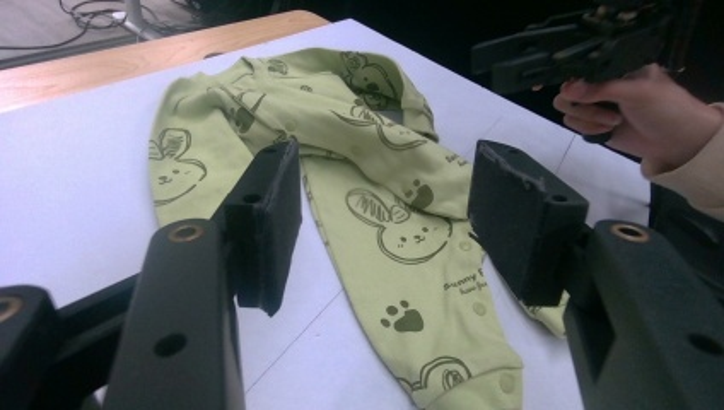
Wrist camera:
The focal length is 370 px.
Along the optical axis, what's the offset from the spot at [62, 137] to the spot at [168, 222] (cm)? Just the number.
-3.9

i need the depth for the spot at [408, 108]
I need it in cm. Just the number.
36.1

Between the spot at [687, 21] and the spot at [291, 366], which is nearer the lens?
spot at [291, 366]

